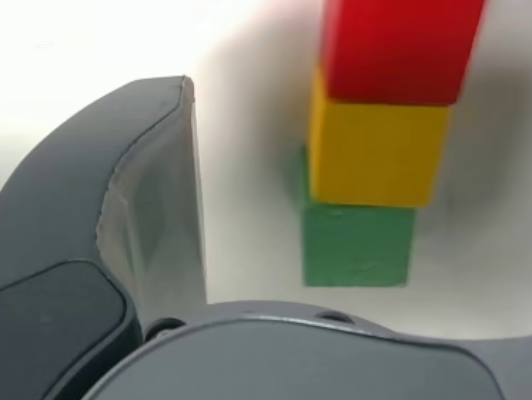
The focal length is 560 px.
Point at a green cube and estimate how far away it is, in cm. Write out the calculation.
Position in the image: (354, 246)
Edges: (303, 220), (412, 220)
Size in the image = 412 - 303 = 109 px
Physical size ≈ 3.9 cm
Depth = focal length · physical size / size in the image = 560 · 3.9 / 109 = 20.0 cm
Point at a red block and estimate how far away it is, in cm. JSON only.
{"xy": [405, 3], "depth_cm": 15.5}
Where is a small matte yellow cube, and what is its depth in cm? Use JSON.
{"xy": [372, 153], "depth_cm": 18.2}
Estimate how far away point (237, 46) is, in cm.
21.2
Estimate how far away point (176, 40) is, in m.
0.215
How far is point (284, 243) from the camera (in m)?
0.262
